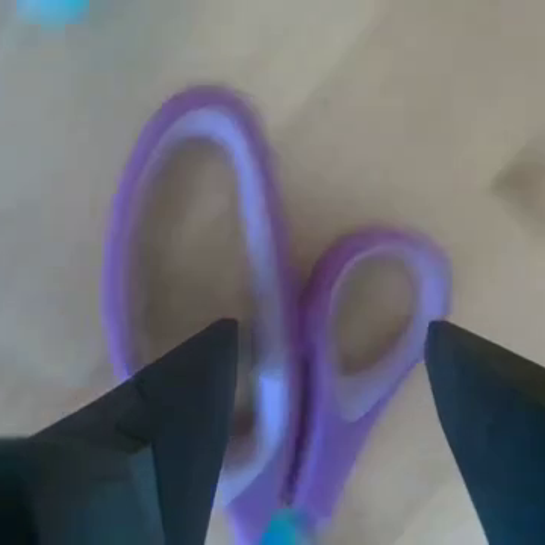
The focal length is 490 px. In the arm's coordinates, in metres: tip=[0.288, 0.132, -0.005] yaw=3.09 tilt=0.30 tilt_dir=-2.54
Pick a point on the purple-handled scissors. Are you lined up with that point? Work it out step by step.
Purple-handled scissors: at (252, 303)
Spot straight below the gripper: (327, 356)
Gap right in the picture: about -0.017 m
Gap up in the picture: about 0.013 m
Picture right, in the arm's axes = (cos(yaw), sin(yaw)) = (cos(3.09), sin(3.09)) = (-0.999, 0.052)
Picture up, in the arm's axes = (-sin(yaw), cos(yaw)) = (-0.052, -0.999)
Move = gap right * picture right + gap up * picture up = -0.017 * (-0.999, 0.052) + 0.013 * (-0.052, -0.999) = (0.016, -0.014) m
Target = tip + move = (0.288, 0.132) + (0.016, -0.014) = (0.304, 0.118) m
Distance to move = sqrt(0.016^2 + (-0.014)^2) = 0.021 m
Lined up (within 0.02 m)? 0.021 >= 0.02, so no
